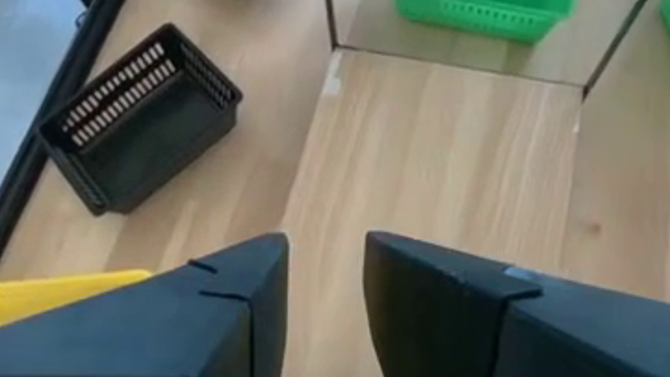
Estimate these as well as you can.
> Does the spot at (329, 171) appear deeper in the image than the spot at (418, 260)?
Yes
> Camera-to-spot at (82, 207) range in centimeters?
53.6
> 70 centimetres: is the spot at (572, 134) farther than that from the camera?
No
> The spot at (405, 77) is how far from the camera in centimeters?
53.6
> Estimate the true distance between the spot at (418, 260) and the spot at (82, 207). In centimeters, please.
51.1
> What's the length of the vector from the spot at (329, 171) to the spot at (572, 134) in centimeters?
19.7
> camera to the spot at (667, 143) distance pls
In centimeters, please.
53.5
